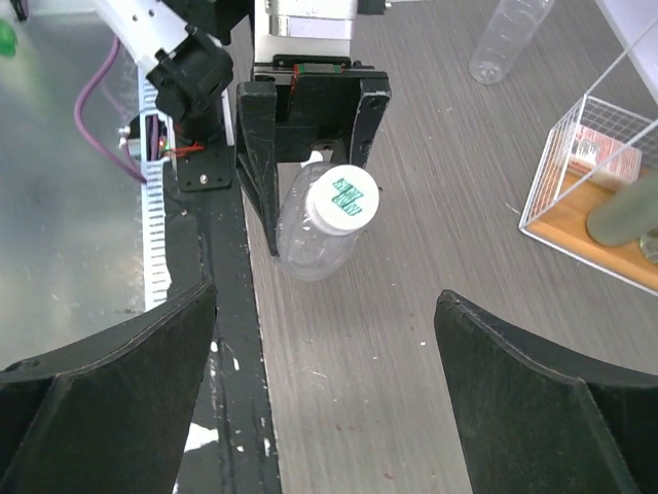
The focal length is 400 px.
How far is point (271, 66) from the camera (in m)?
0.244
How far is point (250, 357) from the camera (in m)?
0.464
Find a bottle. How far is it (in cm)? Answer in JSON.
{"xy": [515, 21], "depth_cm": 54.1}
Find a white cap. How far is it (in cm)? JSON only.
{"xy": [343, 198], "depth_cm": 17.8}
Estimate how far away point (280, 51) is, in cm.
23.7
